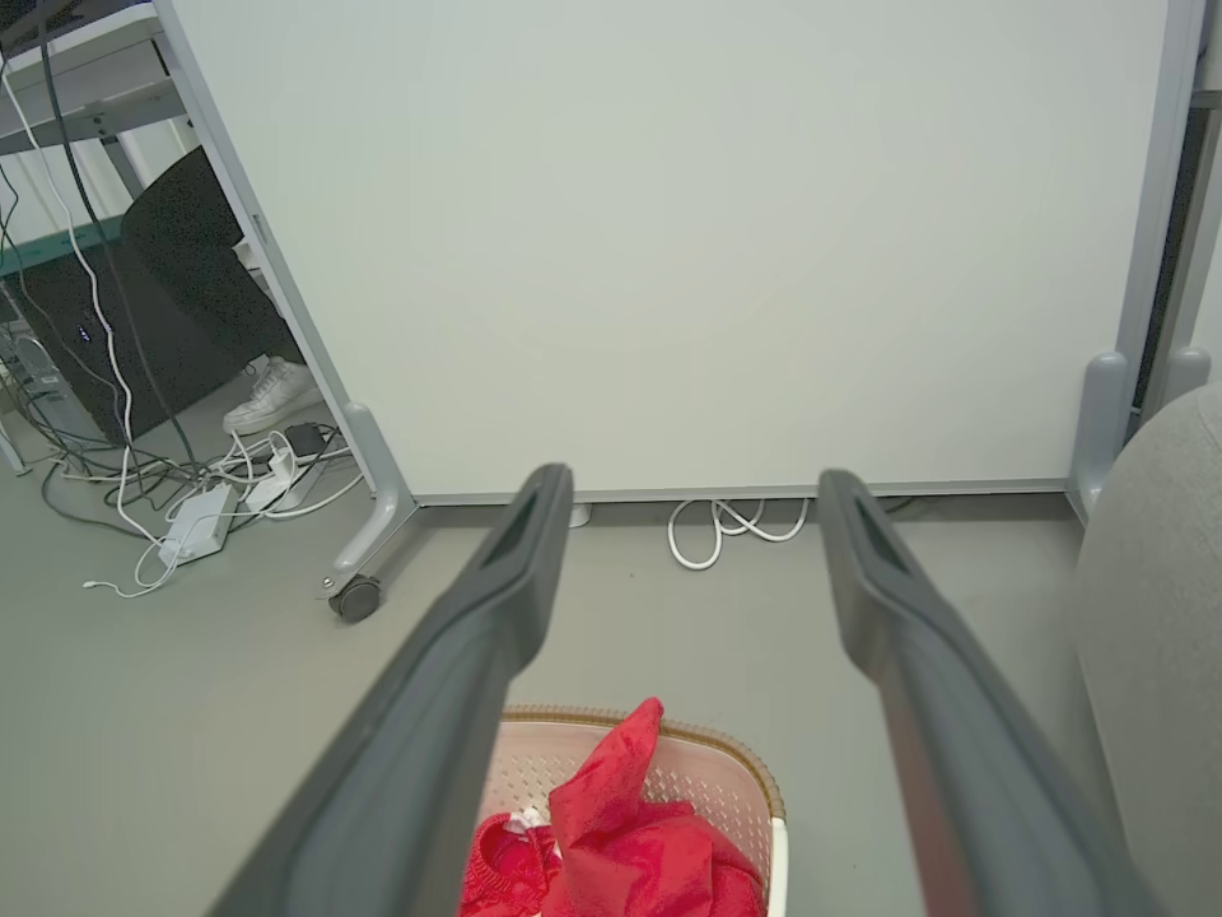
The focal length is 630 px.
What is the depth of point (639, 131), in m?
0.620
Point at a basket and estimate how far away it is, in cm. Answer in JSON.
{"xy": [708, 772], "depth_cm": 46.2}
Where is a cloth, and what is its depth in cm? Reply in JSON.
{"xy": [651, 864], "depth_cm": 40.5}
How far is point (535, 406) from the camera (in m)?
0.830
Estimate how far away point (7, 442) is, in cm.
145.2
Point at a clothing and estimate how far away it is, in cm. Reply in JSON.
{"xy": [181, 231], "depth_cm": 131.6}
